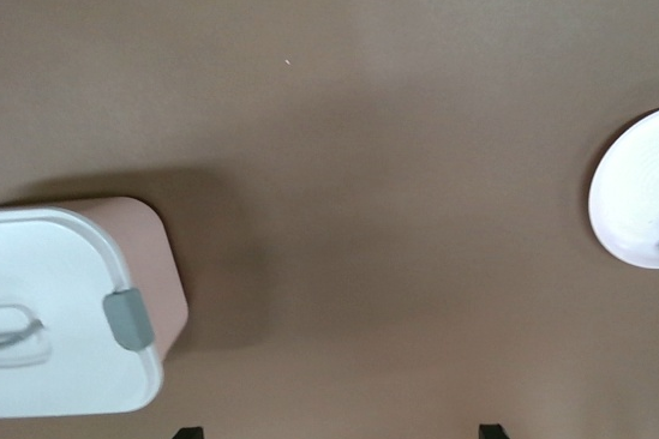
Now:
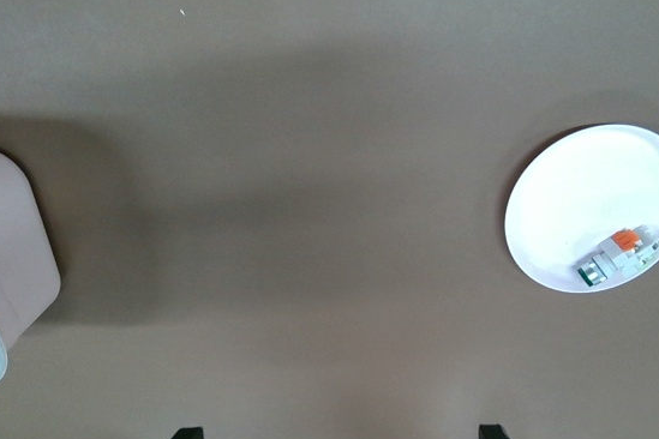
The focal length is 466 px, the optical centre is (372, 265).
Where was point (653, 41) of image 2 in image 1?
out of view
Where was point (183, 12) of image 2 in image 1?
[288, 62]
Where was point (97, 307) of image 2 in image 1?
[218, 331]
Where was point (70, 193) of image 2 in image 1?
[194, 230]
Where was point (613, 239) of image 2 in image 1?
out of view
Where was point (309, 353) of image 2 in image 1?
[411, 356]
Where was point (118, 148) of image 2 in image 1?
[235, 185]
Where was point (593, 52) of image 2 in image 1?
[656, 41]
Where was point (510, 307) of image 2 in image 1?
[602, 291]
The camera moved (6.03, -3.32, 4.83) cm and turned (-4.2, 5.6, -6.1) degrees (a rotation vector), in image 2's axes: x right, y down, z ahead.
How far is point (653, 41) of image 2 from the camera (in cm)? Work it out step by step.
In image 1: out of view, so can't triangulate
Depth by eye: about 41.6 cm
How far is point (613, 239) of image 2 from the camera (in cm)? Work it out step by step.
In image 1: out of view, so can't triangulate
Depth by eye: about 49.7 cm
